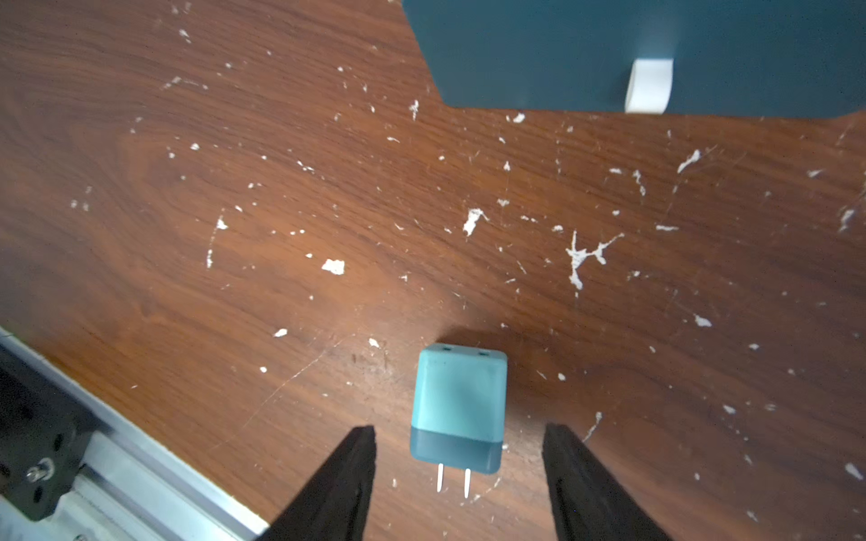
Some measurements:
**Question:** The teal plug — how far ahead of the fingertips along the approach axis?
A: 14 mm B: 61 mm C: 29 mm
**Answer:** C: 29 mm

